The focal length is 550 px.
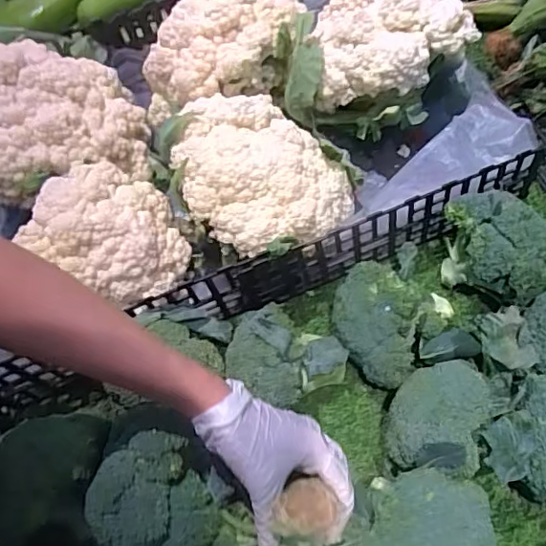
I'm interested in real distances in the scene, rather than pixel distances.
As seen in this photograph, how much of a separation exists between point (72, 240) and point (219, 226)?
15.0 centimetres

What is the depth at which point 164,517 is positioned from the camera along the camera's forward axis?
0.450 meters

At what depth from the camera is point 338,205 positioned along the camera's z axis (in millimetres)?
648

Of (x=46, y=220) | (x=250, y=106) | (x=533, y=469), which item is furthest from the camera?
(x=250, y=106)

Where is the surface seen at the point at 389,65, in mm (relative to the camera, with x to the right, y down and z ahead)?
(134, -234, 622)

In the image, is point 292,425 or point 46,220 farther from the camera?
point 46,220

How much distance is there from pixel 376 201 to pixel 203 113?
0.755 feet

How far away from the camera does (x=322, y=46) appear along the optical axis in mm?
660

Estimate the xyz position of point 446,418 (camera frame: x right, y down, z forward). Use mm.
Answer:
(151, 127, 469)

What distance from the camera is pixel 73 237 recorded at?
0.578 metres

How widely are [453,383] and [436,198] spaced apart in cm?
21.3

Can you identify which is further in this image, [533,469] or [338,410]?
[338,410]

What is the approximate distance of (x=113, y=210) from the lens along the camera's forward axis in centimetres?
61.4

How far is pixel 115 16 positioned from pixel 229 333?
52.9 cm

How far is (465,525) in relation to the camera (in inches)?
17.07

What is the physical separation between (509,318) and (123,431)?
35.0cm

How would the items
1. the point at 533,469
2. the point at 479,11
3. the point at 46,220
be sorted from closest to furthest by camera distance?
the point at 533,469
the point at 46,220
the point at 479,11

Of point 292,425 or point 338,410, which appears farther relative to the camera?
point 338,410

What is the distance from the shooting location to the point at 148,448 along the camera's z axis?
46.1 centimetres

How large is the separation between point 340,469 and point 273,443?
6.3 cm

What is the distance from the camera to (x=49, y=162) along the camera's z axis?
0.673 metres

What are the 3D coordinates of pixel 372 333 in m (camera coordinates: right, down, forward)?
(0.101, 0.061, 0.544)

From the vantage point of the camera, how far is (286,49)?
0.672 metres
